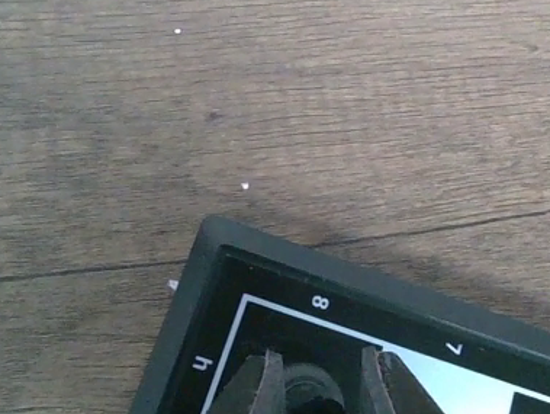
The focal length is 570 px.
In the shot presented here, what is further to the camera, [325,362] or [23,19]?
[23,19]

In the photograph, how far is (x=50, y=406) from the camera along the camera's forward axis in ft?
0.444

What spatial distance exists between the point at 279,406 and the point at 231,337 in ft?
0.124

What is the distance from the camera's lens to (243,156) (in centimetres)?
14.8

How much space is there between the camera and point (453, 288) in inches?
5.71

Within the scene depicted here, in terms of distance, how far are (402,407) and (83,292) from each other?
0.093m

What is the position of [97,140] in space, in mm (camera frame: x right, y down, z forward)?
(-44, -17, 147)

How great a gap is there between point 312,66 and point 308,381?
0.082m

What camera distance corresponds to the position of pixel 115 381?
0.449ft

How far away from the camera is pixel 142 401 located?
0.399 feet

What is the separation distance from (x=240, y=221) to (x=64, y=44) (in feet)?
0.214

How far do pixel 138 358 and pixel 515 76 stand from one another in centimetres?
12.6

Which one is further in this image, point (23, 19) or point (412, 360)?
point (23, 19)

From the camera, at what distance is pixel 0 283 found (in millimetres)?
139

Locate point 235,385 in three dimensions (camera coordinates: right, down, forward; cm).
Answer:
(-0.5, 2.5, 8.0)

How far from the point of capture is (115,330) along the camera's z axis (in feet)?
0.455

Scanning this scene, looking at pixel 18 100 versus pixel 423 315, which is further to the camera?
pixel 18 100

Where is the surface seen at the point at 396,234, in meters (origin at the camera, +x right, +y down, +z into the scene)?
(0.032, 0.007, 0.147)

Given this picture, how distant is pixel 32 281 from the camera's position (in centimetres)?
14.0

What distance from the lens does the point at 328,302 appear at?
0.414 ft

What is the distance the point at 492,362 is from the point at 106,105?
11.3cm
